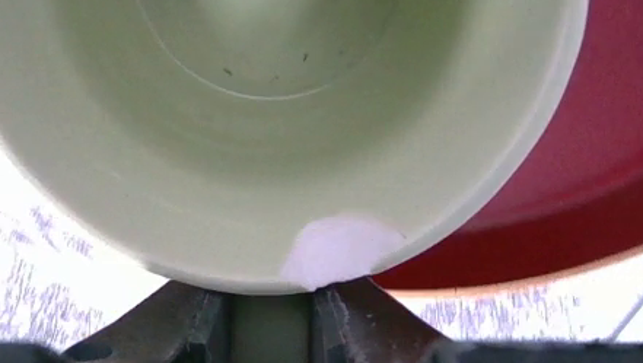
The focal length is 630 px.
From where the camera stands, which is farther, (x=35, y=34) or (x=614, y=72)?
(x=614, y=72)

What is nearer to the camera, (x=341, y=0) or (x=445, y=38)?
(x=445, y=38)

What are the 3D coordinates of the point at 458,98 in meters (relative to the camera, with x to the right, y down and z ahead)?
(0.021, -0.013, 0.097)

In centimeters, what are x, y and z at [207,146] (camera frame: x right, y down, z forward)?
(-2.1, -0.6, 11.5)

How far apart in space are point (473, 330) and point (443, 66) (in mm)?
155

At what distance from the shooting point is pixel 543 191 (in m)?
0.210

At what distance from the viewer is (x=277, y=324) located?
11.2cm

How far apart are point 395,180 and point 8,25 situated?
63 mm

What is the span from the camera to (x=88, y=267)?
0.229 m

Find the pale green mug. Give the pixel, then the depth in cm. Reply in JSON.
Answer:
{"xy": [263, 16], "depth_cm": 13.4}

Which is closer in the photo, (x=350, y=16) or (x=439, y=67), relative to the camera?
(x=439, y=67)

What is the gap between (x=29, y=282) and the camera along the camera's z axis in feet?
0.762

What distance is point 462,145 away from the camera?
9.6 centimetres

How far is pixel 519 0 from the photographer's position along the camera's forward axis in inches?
3.49

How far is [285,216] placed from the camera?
0.103 m

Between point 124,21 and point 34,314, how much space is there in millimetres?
163

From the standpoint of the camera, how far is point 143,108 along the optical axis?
0.113 metres

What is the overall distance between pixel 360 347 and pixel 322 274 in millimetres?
26
